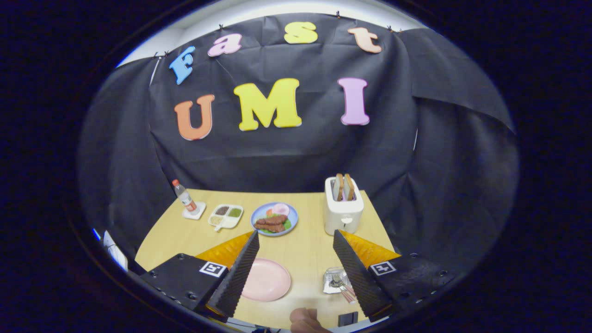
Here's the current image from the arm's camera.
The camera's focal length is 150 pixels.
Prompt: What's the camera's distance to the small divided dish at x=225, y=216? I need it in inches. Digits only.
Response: 23.8

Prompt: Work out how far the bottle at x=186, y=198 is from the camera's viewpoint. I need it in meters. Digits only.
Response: 0.556

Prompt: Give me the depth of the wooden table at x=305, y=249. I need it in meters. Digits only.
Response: 0.472

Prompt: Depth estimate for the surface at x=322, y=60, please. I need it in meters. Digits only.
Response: 0.569

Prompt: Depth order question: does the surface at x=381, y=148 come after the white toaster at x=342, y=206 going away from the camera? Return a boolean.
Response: true

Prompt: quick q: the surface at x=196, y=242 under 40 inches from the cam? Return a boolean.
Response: true

